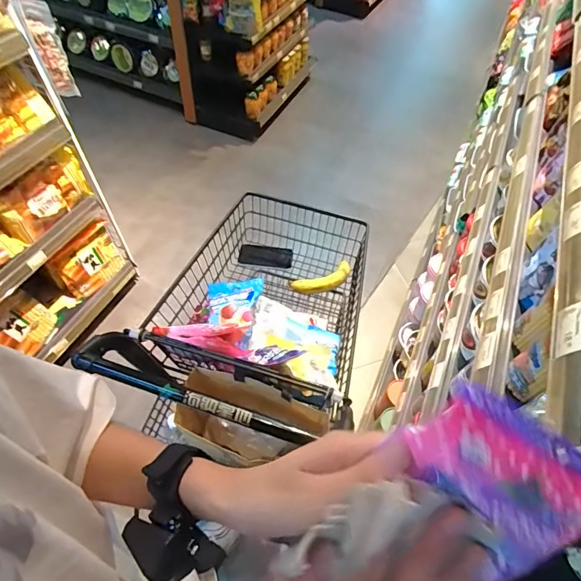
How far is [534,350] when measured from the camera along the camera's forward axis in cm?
54.3

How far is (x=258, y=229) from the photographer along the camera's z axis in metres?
1.192

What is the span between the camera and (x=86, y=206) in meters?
1.525

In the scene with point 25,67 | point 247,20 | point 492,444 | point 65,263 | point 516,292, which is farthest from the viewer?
point 247,20

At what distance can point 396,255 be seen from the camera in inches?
88.42

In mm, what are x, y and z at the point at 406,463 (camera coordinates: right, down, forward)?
(70, 105, 242)

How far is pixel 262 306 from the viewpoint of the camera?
106.5 cm

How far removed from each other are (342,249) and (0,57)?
1.078 meters

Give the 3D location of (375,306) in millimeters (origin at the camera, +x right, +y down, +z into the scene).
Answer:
(421, 79, 1977)

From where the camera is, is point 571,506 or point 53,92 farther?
point 53,92

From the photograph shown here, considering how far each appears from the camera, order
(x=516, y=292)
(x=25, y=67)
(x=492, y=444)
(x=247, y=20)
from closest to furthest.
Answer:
(x=492, y=444) → (x=516, y=292) → (x=25, y=67) → (x=247, y=20)

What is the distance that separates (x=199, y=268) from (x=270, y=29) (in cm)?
191.1

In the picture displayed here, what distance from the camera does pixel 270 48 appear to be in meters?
2.373

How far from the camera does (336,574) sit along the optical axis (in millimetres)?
230

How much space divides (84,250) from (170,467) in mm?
1518

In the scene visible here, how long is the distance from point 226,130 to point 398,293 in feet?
4.951

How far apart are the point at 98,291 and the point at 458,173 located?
6.213 feet

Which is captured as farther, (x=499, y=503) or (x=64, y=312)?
(x=64, y=312)

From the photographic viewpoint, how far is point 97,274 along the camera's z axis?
1.698 meters

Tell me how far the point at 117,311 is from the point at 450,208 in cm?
175.3

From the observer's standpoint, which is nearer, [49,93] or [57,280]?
[49,93]

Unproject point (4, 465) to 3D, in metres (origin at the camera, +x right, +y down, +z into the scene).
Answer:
(-0.178, 0.109, 0.248)

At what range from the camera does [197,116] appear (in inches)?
100.77
